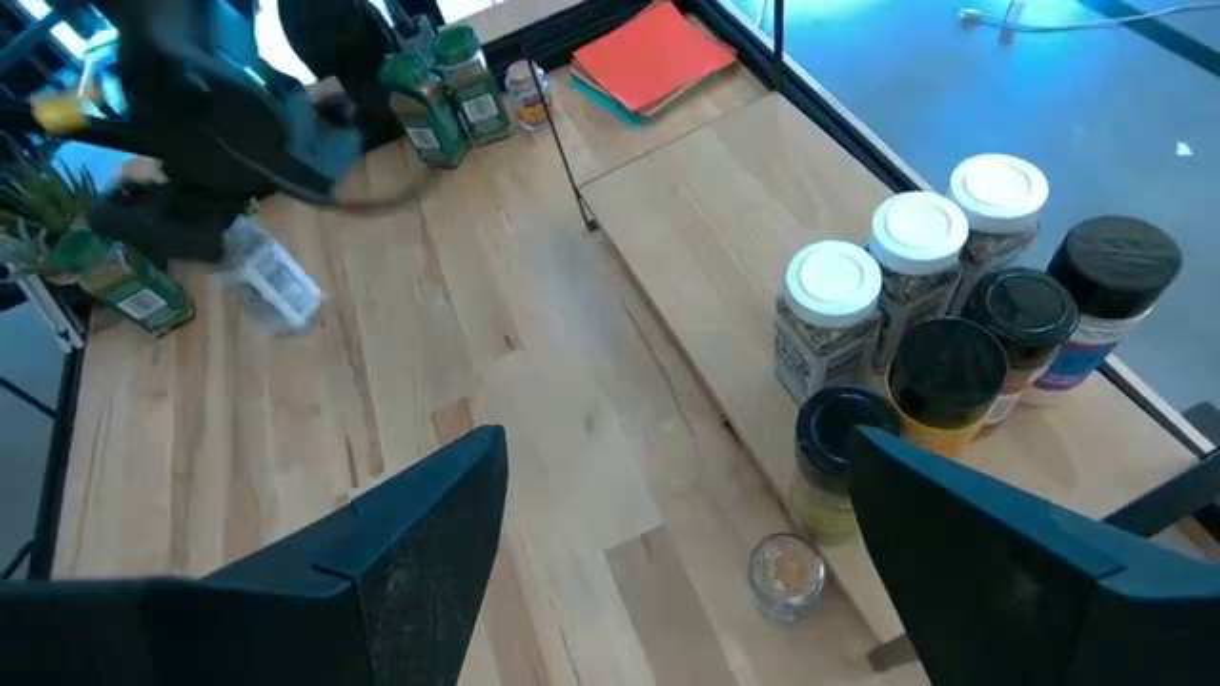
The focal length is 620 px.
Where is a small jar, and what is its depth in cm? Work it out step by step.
Pixel: (828, 317)
Edges: (776, 322), (877, 322)
Apparent span = 877 - 776 = 101 px
Physical span: about 5.1 cm
Depth = focal length * physical span / apparent span = 620 * 5.1 / 101 = 31.3 cm
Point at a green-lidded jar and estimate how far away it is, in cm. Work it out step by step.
Pixel: (422, 107)
Edges: (401, 120), (446, 101)
Apparent span = sqrt((446 - 401)^2 + (120 - 101)^2) = 49 px
Physical span: about 4.8 cm
Depth = focal length * physical span / apparent span = 620 * 4.8 / 49 = 60.7 cm
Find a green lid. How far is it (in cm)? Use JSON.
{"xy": [454, 46], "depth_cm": 57.6}
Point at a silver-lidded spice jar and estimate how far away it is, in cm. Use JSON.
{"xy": [997, 183], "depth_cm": 30.8}
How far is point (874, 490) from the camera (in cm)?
9.6
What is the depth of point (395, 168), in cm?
65.9
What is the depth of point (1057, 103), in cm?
156.3
